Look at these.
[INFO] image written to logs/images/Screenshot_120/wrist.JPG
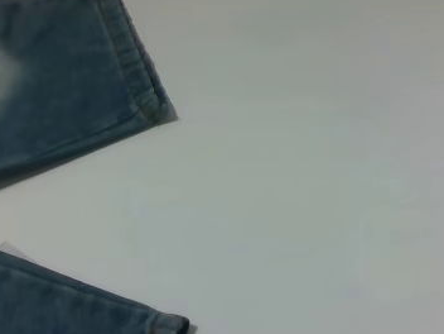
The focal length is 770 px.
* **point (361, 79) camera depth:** 58.9 centimeters
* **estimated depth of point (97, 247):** 47.6 centimeters
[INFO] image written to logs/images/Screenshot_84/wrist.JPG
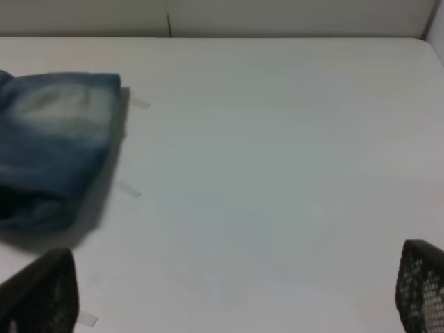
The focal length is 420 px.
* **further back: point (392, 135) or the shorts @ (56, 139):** point (392, 135)
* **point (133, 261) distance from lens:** 41.4 centimeters
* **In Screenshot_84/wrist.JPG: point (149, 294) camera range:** 39.2 centimeters
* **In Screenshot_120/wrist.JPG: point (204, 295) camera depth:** 45.0 centimeters
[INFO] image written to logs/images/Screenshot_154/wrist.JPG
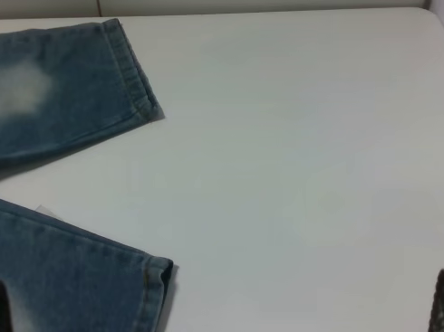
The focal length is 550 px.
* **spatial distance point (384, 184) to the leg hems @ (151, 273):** 22.5 centimeters
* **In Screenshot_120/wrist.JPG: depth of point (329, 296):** 44.9 centimeters
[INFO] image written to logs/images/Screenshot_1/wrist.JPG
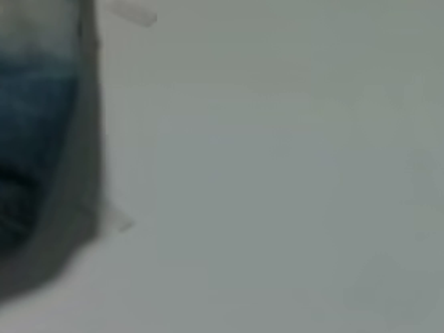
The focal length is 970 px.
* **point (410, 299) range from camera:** 43.5 centimeters
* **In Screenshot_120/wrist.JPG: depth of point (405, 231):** 48.3 centimeters
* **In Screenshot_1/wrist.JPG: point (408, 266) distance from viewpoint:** 44.8 centimeters
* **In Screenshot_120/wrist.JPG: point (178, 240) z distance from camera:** 48.0 centimeters
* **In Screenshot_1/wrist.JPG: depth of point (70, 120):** 49.5 centimeters
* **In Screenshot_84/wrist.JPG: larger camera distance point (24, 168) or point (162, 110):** point (162, 110)
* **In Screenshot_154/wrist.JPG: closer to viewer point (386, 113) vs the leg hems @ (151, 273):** the leg hems @ (151, 273)
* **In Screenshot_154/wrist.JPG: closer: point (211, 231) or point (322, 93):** point (211, 231)
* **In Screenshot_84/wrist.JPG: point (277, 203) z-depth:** 46.2 centimeters
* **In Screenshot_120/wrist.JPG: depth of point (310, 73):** 59.3 centimeters
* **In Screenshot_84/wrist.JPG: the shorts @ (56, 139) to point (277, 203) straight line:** 24.9 centimeters
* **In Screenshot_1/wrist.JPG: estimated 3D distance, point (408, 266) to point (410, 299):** 1.9 centimeters
